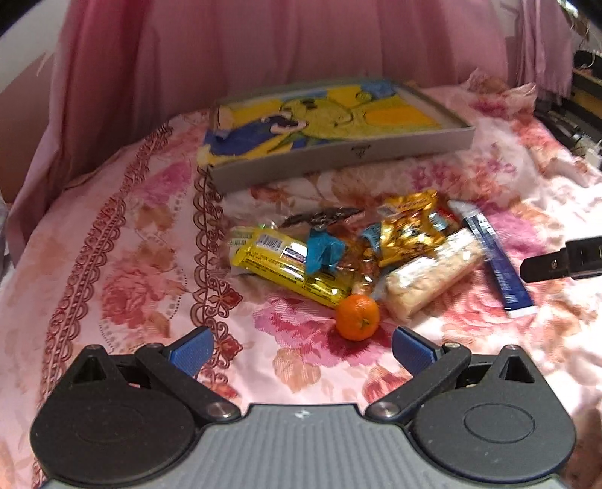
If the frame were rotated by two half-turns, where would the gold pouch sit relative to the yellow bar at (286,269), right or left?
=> Right
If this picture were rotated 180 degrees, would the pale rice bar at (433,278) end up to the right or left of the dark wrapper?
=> Left
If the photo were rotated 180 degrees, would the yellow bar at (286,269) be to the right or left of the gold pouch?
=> Right
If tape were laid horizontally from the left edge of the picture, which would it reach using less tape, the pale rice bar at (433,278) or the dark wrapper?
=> The dark wrapper
